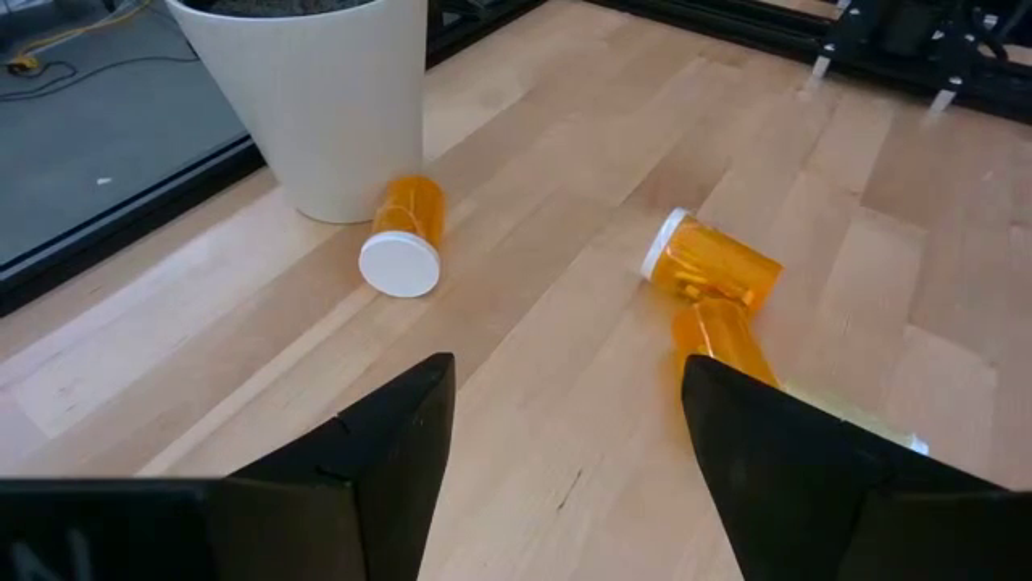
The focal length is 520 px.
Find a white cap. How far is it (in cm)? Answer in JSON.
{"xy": [399, 260], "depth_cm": 29.2}
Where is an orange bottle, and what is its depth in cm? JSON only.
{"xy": [700, 265], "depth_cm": 29.5}
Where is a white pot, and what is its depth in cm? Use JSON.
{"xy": [316, 73], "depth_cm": 26.2}
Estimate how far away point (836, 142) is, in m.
0.44
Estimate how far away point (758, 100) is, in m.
0.48
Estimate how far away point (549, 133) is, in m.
0.43
